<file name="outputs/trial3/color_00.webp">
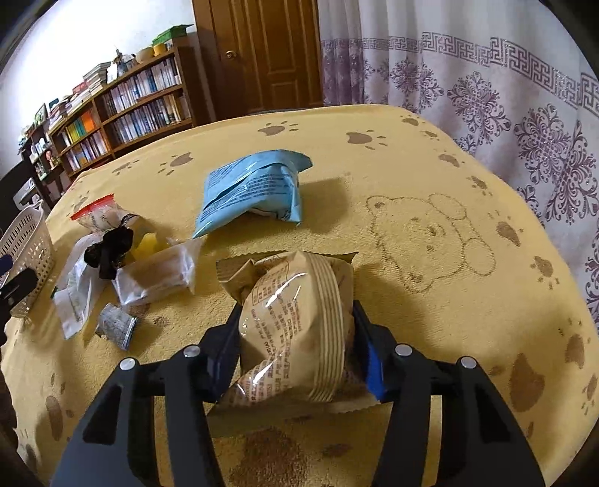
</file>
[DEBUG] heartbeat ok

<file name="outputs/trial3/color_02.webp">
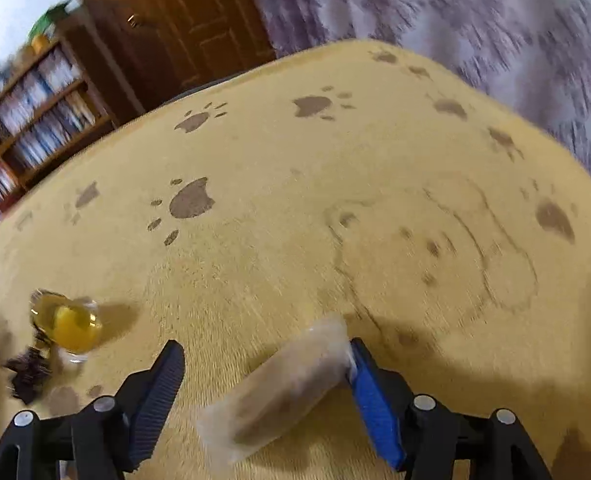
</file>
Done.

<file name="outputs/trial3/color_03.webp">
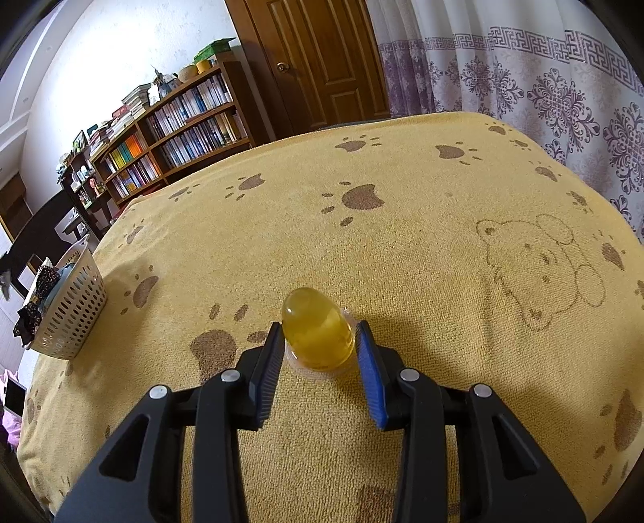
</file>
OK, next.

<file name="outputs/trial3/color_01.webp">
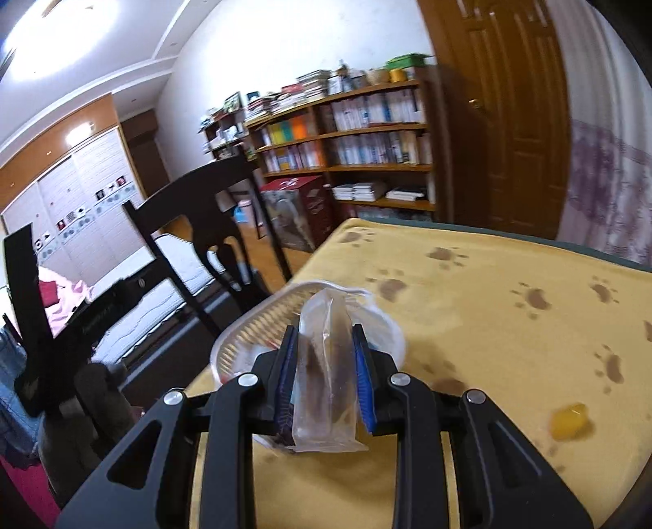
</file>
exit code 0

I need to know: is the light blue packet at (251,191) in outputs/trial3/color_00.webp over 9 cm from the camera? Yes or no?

yes

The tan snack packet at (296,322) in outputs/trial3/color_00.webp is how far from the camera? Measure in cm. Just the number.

8.0

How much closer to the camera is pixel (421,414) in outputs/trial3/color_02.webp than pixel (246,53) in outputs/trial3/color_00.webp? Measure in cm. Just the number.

101.8

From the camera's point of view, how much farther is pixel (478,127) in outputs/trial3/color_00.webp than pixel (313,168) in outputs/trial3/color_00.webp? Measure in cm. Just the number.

10.5

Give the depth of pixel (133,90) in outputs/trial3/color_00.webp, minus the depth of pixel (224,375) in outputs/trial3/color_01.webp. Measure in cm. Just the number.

79.0

